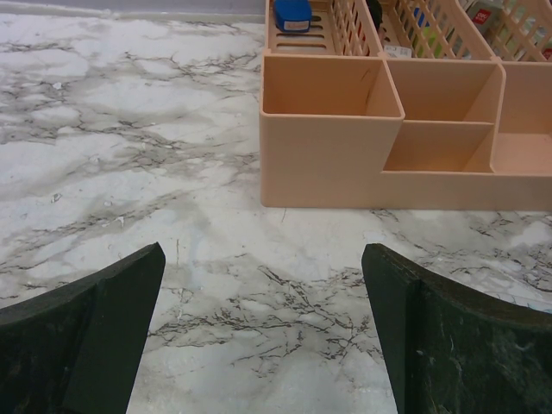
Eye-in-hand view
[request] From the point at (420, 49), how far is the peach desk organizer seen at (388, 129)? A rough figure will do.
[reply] 21 cm
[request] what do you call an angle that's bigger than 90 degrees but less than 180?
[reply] an obtuse angle
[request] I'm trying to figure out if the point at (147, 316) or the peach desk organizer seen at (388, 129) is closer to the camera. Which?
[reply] The point at (147, 316)
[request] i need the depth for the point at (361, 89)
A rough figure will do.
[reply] 24 cm
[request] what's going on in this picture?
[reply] a gripper's two dark fingers are held over a marble-patterned surface, with an empty peach organizer and some slotted baskets holding small items behind it.
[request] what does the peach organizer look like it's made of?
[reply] plastic
